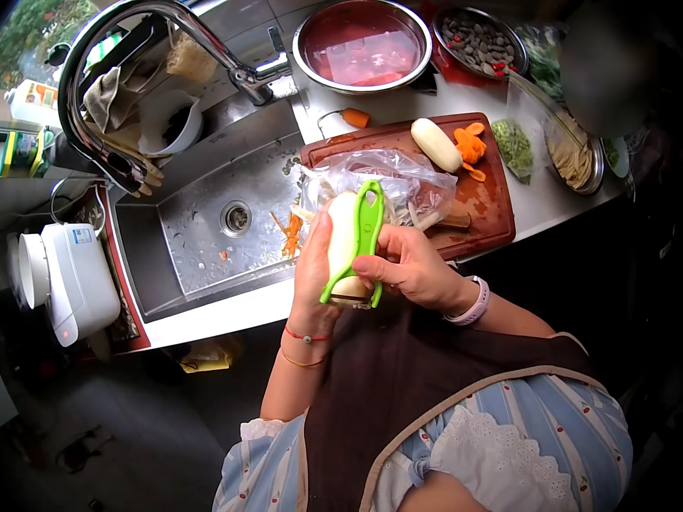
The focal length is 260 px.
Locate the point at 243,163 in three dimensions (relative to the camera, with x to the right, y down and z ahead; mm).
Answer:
(-292, -278, 716)

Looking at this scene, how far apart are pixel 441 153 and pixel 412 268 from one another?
0.279 m

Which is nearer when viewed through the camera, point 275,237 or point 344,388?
point 344,388

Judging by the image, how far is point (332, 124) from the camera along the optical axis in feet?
1.597

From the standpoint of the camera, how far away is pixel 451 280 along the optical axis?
0.787ft

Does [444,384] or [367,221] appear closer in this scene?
[444,384]

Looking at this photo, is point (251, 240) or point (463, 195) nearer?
point (463, 195)

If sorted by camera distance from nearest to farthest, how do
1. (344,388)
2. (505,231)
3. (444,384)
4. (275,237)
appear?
(444,384), (344,388), (505,231), (275,237)

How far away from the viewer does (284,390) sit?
1.002 feet

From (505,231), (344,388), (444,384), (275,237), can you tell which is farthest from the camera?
(275,237)

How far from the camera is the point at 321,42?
390 mm

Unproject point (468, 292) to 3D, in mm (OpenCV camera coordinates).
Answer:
(131, 38, 248)

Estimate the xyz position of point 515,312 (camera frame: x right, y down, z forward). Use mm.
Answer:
(206, 66, 257)

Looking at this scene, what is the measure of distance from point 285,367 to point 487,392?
0.235 metres

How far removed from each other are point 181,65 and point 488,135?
1.984 feet

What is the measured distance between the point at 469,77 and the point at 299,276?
0.561 m

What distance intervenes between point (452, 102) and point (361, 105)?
197mm

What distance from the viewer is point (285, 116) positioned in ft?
1.939

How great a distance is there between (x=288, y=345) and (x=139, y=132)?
54.8cm

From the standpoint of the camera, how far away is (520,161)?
0.434 meters

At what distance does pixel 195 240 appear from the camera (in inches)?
30.13

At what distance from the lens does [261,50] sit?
0.433 meters

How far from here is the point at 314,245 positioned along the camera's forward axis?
0.946 feet
